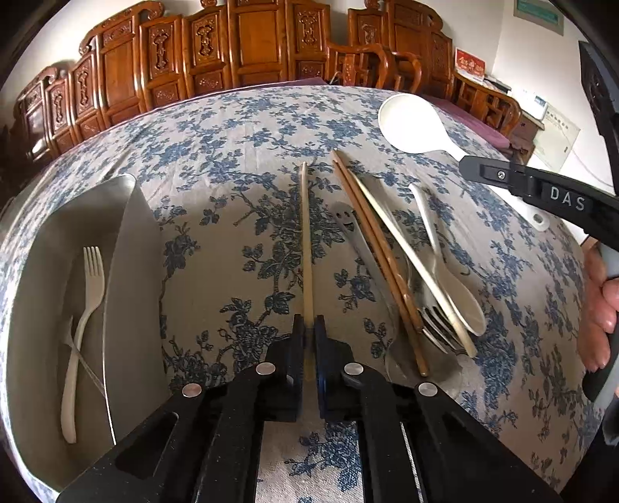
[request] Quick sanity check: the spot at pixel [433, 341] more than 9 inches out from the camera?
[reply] No.
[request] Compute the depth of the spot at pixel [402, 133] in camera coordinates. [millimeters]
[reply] That's 176 millimeters.
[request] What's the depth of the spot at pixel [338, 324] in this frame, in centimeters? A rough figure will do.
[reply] That's 13 centimeters.
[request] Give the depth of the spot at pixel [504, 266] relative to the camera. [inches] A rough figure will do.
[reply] Roughly 6 inches.
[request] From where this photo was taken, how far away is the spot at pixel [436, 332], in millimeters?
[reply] Close to 121 millimeters.
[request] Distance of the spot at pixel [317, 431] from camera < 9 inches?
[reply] Yes.
